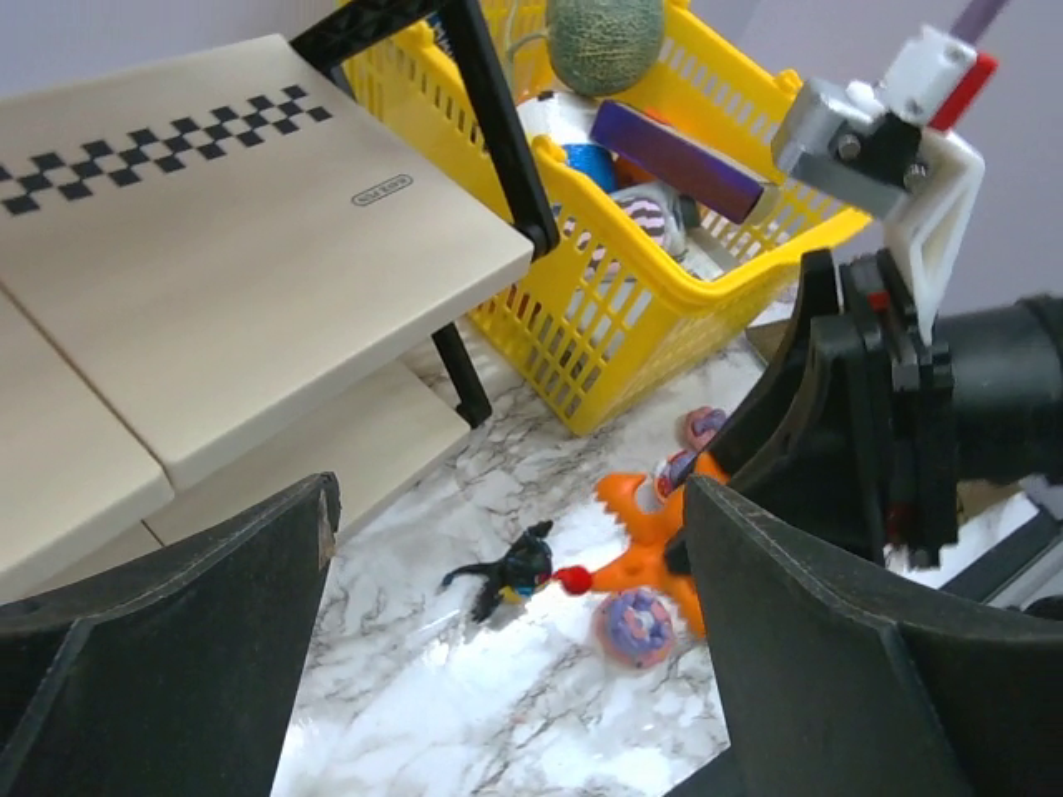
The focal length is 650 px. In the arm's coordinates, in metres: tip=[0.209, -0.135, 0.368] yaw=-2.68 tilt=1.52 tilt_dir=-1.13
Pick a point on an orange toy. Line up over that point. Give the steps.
Orange toy: pixel (640, 565)
Where the gripper would land: (386, 746)
Error right in the image ≈ 0.083 m
Error up in the image ≈ 0.036 m
Image right, in the arm's axes = (cos(yaw), sin(yaw)) = (cos(-2.68), sin(-2.68)) = (-0.895, -0.445)
Image up, in the arm's axes = (-sin(yaw), cos(yaw)) = (0.445, -0.895)
Move = error right × image right + error up × image up = 0.083 × (-0.895, -0.445) + 0.036 × (0.445, -0.895) = (-0.058, -0.069) m
New position = tip + move = (0.209, -0.135) + (-0.058, -0.069) = (0.151, -0.204) m
Length of the move = √((-0.058)² + (-0.069)²) = 0.090 m
Lined up before moving (within 0.02 m)? 0.090 ≥ 0.02, so no
